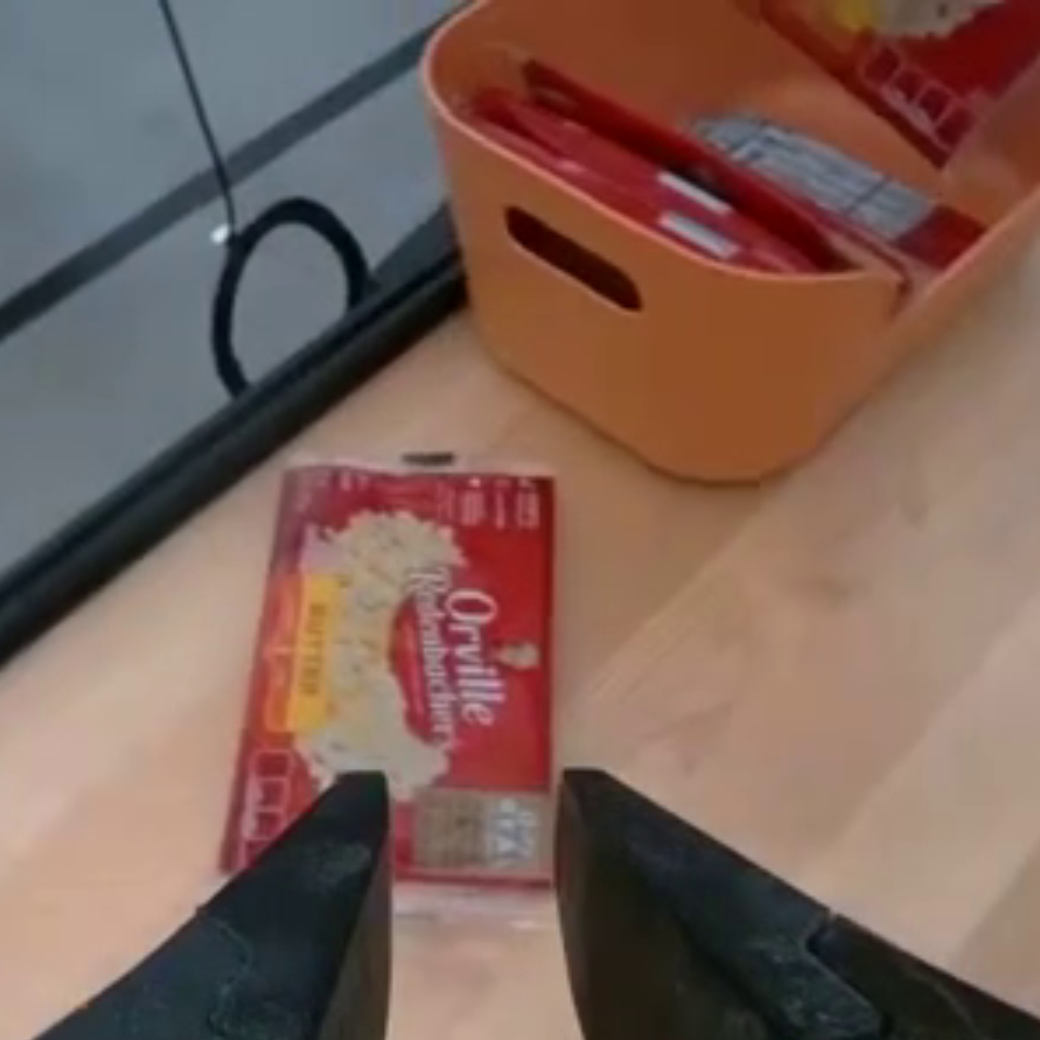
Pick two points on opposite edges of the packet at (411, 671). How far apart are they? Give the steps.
Actual size ≈ 10.0 cm
Endpoints: (255, 667), (549, 675)
Size in pixels = sqrt((549 - 255)^2 + (675 - 667)^2) = 294 px
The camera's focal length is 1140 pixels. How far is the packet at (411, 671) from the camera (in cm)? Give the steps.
Depth = focal length * actual size / size in pixels = 1140 * 10.0 / 294 = 38.8 cm
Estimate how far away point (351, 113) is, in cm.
193.4
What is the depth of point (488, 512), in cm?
41.5
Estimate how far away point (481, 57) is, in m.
0.41
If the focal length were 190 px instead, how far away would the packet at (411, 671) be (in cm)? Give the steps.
Depth = focal length * actual size / size in pixels = 190 * 10.0 / 294 = 6.5 cm
